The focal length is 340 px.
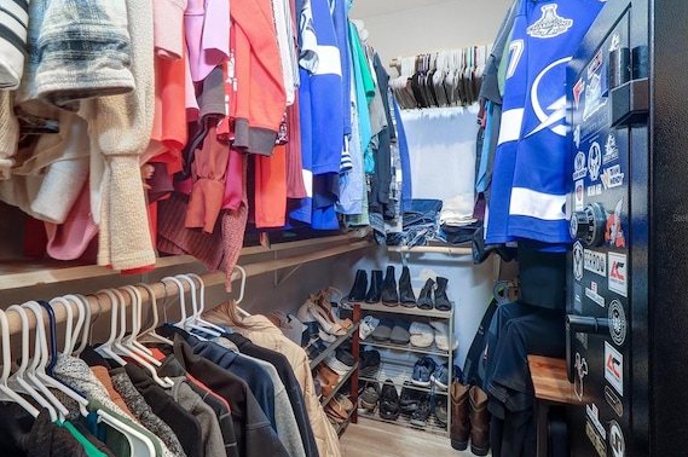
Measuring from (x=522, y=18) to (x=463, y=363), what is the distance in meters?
1.90

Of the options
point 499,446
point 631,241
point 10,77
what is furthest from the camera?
point 499,446

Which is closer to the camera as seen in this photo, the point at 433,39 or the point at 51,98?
the point at 51,98

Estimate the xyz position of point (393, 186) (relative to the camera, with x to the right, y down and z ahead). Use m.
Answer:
(0.22, -0.19, 1.55)

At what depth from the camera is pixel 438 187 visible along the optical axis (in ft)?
7.33

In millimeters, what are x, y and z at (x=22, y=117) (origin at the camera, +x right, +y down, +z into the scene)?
(-435, -150, 438)

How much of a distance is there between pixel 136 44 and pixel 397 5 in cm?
213

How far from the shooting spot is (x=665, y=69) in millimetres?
418

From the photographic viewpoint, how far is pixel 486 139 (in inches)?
43.5

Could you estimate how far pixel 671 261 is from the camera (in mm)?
419

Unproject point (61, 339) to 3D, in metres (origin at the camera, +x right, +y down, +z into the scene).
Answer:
(-0.65, 0.25, 0.77)

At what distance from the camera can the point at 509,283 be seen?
6.14 feet

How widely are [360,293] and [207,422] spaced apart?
160cm

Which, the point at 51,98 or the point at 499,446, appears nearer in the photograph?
the point at 51,98

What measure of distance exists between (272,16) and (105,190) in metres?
0.49

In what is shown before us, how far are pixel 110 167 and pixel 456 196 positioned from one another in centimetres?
199

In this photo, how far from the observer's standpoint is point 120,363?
1.96 ft

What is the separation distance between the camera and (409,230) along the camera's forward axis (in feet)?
6.62

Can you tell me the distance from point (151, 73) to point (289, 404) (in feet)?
2.07

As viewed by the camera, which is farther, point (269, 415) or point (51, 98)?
point (269, 415)

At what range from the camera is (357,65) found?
3.64 ft

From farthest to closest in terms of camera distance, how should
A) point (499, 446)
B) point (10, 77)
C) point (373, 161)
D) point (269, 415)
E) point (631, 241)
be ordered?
point (499, 446) → point (373, 161) → point (269, 415) → point (631, 241) → point (10, 77)

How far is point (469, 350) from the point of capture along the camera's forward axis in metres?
2.00
